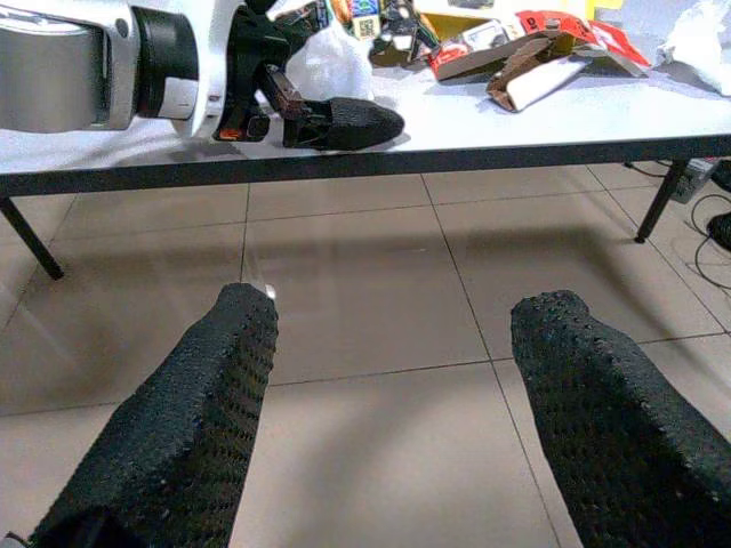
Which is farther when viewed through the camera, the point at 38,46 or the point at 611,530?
the point at 38,46

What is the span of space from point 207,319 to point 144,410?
0.89 inches

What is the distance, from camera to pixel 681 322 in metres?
1.01

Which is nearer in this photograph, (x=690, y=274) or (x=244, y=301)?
(x=244, y=301)

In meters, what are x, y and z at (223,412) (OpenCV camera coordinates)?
(-0.021, 0.021, 0.068)

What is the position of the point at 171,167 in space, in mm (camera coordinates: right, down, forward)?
(-113, -59, 272)

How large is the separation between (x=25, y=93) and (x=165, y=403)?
186 millimetres

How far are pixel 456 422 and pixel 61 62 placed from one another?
83.8 cm

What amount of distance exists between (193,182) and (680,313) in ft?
3.63

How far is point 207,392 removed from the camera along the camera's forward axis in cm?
6.4

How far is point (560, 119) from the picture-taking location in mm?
300

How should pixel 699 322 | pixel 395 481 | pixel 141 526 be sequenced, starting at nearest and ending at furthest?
pixel 141 526 < pixel 395 481 < pixel 699 322

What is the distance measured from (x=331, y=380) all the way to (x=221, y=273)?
438mm

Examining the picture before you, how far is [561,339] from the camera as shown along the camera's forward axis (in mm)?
82

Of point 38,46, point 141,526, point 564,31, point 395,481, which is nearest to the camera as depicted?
point 141,526

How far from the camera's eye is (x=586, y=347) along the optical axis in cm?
7.5

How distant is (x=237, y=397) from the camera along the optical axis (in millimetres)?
74

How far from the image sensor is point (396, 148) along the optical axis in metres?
0.28

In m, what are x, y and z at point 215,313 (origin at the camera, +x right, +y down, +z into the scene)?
(-0.027, 0.008, 0.084)

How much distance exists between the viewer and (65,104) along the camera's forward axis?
7.63 inches

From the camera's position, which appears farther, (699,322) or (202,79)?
(699,322)

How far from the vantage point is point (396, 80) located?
34.2cm

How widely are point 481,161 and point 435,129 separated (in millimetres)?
35
